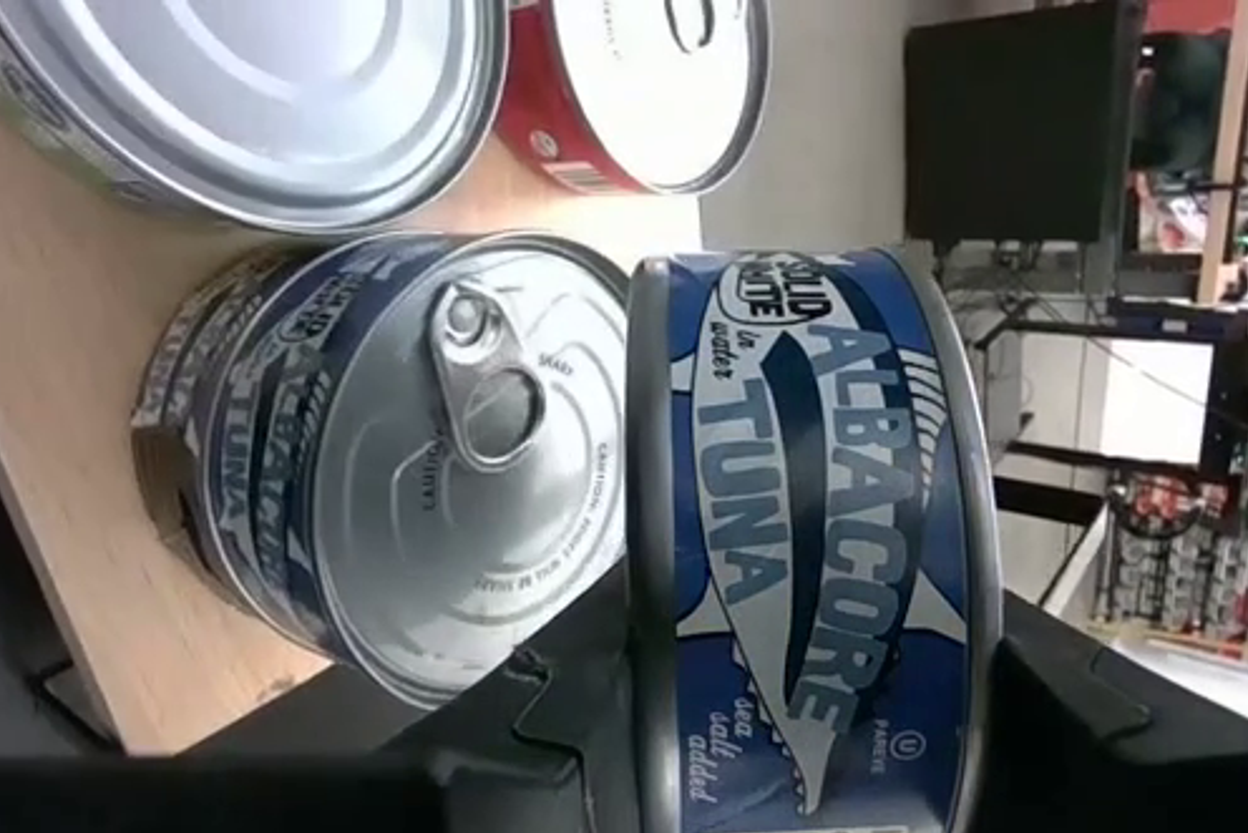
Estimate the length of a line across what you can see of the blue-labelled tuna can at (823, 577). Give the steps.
Real size ≈ 3.6 cm
Opposite edges: (630, 577), (1000, 577)
Apparent size = 1000 - 630 = 370 px
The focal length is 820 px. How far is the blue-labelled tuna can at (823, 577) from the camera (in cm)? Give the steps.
Distance = focal length × real size / apparent size = 820 × 3.6 / 370 = 8.0 cm
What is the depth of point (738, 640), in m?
0.077
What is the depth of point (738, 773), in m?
0.079
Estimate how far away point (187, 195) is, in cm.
12.3
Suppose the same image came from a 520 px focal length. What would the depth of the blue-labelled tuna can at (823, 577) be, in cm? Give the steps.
Distance = focal length × real size / apparent size = 520 × 3.6 / 370 = 5.1 cm
